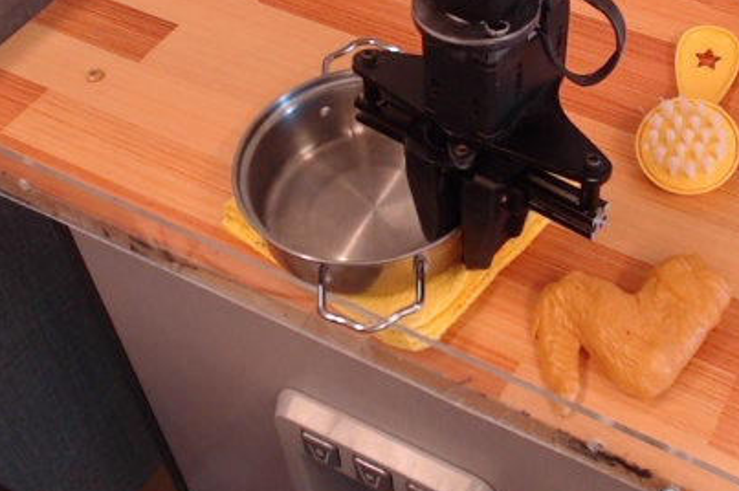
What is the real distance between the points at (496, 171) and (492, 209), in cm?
1.4
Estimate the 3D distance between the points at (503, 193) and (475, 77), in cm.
4.4
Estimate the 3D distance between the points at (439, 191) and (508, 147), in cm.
4.7
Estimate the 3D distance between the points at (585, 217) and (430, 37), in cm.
8.1
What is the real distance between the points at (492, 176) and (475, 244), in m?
0.04
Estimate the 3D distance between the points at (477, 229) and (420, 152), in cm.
3.4
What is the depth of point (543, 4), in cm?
35.2
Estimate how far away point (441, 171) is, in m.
0.39
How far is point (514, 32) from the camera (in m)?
0.33
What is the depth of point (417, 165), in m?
0.39
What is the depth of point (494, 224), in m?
0.38
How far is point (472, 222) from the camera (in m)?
0.39
